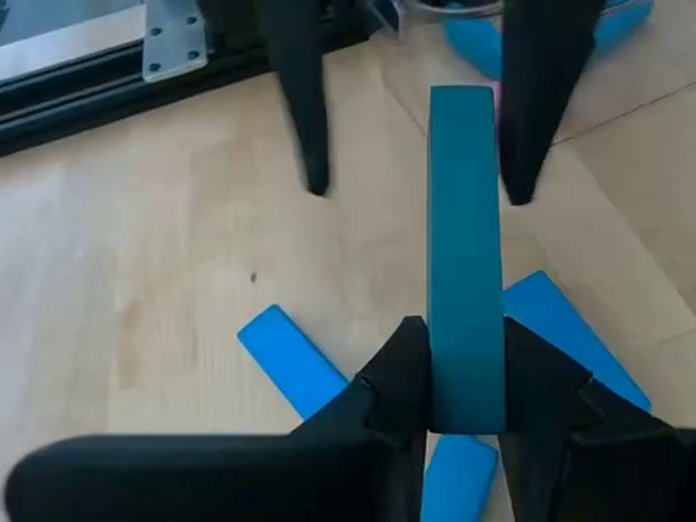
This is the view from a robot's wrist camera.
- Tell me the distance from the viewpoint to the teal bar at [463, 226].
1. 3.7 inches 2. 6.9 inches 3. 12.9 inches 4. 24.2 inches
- 1. 3.7 inches
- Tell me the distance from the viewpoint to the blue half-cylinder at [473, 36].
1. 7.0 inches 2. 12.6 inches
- 2. 12.6 inches
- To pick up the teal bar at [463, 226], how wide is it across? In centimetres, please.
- 1.4 centimetres
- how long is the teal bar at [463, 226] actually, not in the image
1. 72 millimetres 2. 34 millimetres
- 1. 72 millimetres
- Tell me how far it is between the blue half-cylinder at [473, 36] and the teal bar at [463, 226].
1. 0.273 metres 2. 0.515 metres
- 1. 0.273 metres
